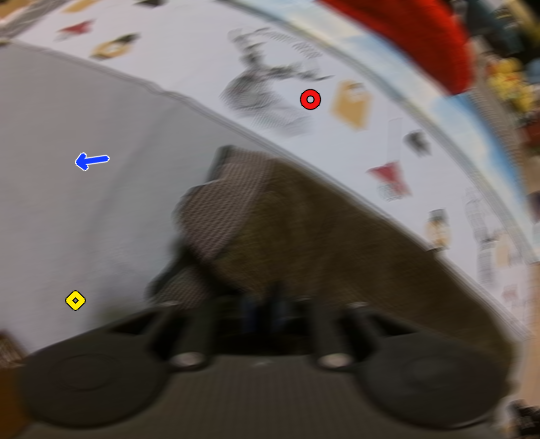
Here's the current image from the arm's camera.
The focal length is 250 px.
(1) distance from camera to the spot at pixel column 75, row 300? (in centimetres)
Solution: It's 17.1 cm away.
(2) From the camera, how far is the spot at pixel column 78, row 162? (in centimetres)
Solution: Its depth is about 20.4 cm.
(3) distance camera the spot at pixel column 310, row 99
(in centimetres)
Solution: Around 33.9 cm.
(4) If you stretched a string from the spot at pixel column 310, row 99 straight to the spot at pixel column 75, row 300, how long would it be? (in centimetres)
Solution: ~39.1 cm
